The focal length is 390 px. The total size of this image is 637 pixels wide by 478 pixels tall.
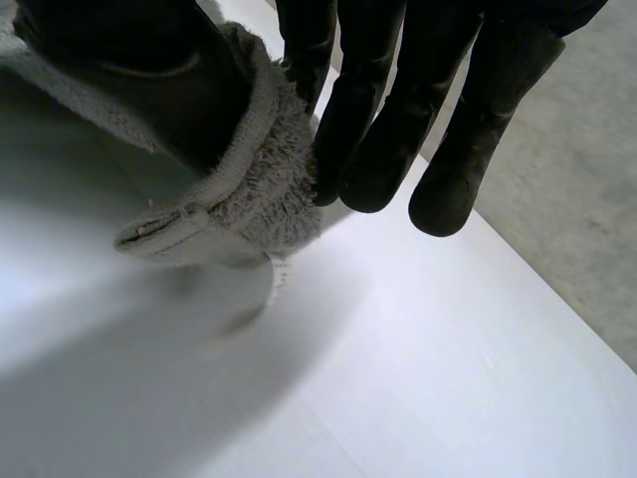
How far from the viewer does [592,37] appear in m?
0.517

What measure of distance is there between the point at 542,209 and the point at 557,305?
144 millimetres

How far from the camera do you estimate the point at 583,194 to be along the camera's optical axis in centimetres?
56.4

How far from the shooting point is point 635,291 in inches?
22.05

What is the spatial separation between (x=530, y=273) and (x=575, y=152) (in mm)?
185

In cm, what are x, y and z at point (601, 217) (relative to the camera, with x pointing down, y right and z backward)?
(-2.6, 41.3, -56.0)

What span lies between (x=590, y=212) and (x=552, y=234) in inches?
2.27

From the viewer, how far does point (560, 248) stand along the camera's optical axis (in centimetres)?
59.5

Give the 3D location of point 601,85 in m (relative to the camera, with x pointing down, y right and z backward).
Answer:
(-0.203, 0.387, -0.524)

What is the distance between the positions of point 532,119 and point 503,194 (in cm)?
11.7

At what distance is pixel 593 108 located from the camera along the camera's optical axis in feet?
1.752

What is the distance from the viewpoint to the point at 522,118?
579mm

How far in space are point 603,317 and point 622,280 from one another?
0.064 meters

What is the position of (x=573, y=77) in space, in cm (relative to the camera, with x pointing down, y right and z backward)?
(-21.9, 35.8, -53.7)

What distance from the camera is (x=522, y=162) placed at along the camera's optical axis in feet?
1.949

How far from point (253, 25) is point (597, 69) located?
499 mm

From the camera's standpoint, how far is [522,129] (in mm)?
584

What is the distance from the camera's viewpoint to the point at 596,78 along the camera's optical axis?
1.721 feet
